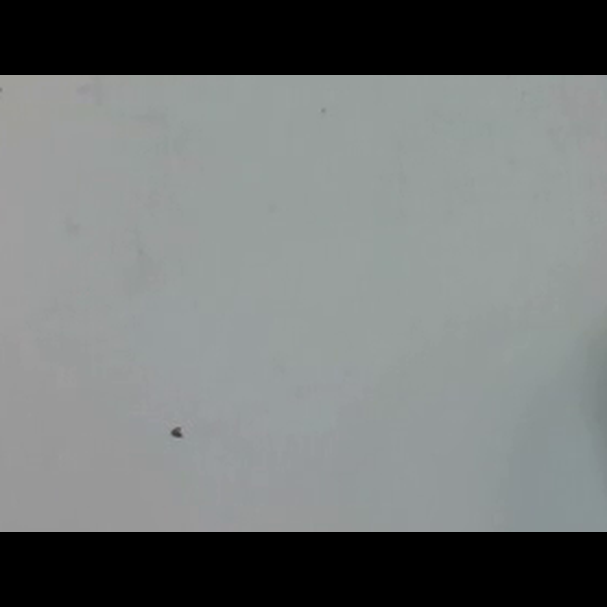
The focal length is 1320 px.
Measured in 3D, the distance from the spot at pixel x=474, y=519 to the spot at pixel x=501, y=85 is 17 centimetres.
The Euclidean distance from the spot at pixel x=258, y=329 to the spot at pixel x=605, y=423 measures 10 centimetres.
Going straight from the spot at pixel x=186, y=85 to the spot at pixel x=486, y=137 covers 10 centimetres.
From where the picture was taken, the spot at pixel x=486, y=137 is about 41 centimetres away.
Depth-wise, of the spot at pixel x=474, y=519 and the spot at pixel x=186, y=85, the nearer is the spot at pixel x=474, y=519.
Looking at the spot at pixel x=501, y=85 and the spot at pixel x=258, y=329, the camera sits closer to the spot at pixel x=258, y=329.
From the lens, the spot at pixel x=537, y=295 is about 36 centimetres away.
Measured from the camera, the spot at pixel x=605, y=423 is 32 centimetres away.
